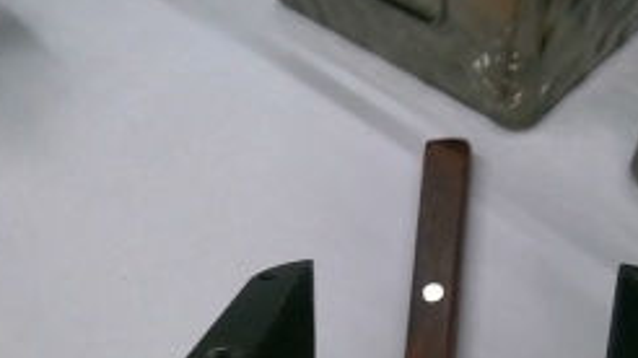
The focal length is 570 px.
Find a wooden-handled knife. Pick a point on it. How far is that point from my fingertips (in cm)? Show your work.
Where the fingertips would meet: at (451, 292), depth ≈ 11.2 cm
Wooden-handled knife: at (442, 198), depth ≈ 18.1 cm
Forward = object depth - fingertip depth = 18.1 - 11.2 = 6.9 cm
Right of the fingertips ≈ 0.3 cm
Down from the fingertips ≈ -2.6 cm
Total distance = √(forward² + right² + down²) = √(6.9² + 0.3² + (-2.6)²) = 7.4 cm
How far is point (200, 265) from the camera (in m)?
0.19
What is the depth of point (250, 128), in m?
0.22
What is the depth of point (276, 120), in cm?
22.3
